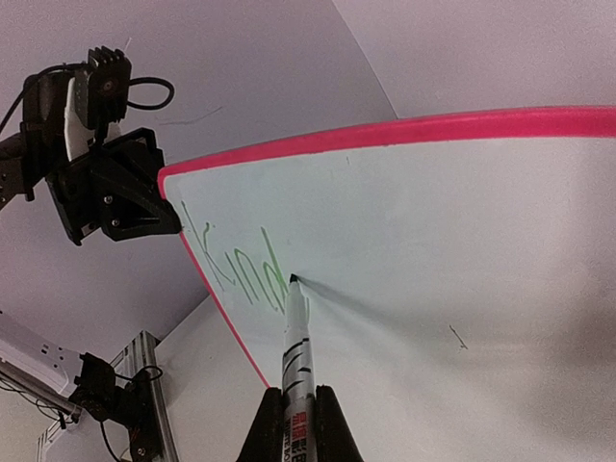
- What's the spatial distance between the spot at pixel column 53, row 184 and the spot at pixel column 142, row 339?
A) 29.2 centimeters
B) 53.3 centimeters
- B)
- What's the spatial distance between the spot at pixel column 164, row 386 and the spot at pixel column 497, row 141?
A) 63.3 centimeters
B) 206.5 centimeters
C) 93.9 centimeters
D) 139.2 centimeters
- A)
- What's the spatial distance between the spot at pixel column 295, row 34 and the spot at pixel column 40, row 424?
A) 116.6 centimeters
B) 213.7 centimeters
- A)
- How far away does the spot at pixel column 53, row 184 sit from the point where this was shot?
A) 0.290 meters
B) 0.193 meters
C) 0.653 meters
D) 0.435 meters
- B)
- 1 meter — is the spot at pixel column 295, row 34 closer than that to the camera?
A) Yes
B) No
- A)
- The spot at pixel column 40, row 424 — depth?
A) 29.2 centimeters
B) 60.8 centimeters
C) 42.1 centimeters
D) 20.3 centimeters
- B)
